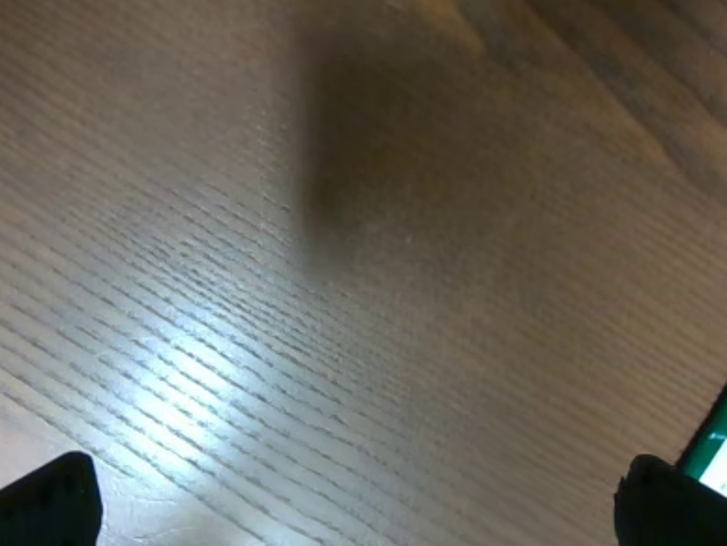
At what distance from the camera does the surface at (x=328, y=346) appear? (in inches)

8.0 in

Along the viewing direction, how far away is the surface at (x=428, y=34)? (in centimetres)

19.0 cm

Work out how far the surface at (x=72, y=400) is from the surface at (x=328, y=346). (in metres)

0.089 m

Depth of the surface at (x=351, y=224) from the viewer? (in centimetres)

19.8 cm

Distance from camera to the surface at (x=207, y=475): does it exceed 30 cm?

no

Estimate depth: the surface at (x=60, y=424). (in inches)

8.1 in

